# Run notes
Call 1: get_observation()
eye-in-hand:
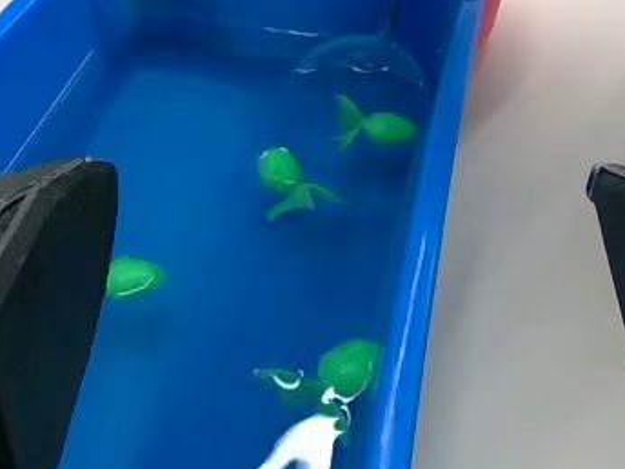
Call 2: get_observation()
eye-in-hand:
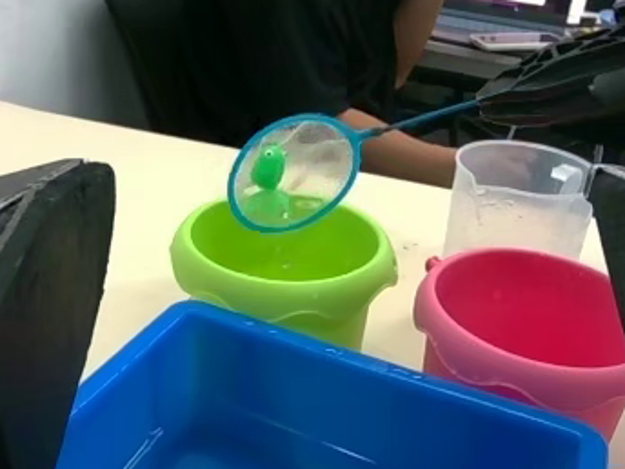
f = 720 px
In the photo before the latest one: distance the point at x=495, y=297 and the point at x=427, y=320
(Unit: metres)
That's roughly 0.084 m.
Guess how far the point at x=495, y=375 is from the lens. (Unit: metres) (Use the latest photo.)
Depth: 0.297 m.
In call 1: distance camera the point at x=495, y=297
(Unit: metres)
Looks like 0.266 m.
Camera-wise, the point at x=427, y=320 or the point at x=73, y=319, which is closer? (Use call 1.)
That's the point at x=73, y=319.
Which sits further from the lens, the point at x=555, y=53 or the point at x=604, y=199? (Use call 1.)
The point at x=555, y=53 is farther.
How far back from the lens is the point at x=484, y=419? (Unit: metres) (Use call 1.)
0.231 m from the camera.
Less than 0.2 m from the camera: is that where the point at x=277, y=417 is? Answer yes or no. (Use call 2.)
No.
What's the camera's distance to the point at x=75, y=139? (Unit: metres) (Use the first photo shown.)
0.320 m.
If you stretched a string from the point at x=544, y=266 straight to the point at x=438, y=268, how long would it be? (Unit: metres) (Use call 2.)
About 0.050 m, straight-line.
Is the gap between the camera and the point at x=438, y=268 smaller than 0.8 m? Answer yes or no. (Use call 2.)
Yes.
